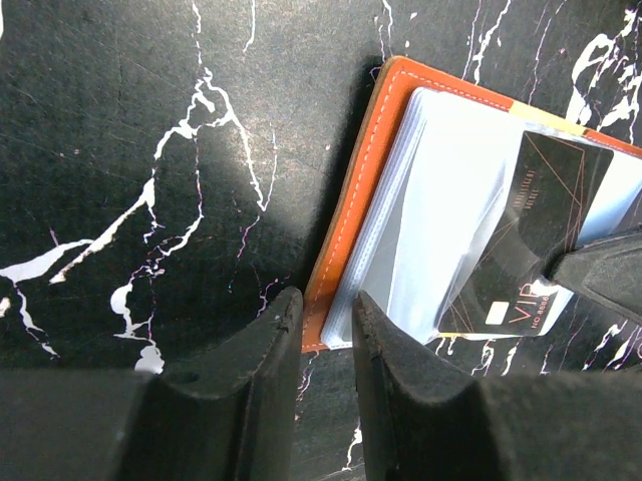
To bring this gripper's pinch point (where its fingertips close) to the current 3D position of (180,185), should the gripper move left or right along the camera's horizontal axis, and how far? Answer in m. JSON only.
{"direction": "left", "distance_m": 0.038}

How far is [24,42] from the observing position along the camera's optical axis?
88 millimetres

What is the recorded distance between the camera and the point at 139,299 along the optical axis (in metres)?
0.125

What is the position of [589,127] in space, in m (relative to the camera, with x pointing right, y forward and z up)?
(0.116, 0.183, 0.049)

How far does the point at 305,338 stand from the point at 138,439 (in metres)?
0.125

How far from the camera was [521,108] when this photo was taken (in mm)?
154

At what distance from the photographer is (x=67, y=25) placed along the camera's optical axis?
90mm

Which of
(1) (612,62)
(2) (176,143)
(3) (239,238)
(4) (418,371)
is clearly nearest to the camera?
(4) (418,371)

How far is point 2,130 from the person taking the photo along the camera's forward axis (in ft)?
0.305

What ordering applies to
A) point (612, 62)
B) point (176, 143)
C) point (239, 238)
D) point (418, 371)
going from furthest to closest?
1. point (612, 62)
2. point (239, 238)
3. point (176, 143)
4. point (418, 371)

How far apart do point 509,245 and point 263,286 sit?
9.7 cm

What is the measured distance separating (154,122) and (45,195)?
3.0cm

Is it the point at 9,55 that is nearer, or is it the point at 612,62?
the point at 9,55

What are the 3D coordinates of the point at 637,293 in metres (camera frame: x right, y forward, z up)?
(0.130, 0.173, -0.022)

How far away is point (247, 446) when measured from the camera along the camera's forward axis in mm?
62

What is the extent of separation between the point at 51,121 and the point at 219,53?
0.041m

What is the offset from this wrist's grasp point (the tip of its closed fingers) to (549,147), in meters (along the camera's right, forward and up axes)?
(0.081, 0.005, 0.053)

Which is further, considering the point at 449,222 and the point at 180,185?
the point at 449,222

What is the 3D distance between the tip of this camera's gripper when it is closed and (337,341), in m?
0.023

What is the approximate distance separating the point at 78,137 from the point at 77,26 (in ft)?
0.077

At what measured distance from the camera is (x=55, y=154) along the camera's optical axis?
9.9cm

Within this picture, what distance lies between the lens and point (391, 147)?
0.441 feet

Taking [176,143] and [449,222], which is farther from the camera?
[449,222]

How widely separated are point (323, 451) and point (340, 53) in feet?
0.563

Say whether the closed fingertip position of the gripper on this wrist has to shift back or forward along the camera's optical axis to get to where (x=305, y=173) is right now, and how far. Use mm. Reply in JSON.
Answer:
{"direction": "back", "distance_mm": 18}

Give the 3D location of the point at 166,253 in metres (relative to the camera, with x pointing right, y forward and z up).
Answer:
(-0.043, 0.122, -0.004)

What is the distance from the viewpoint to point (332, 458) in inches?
8.18
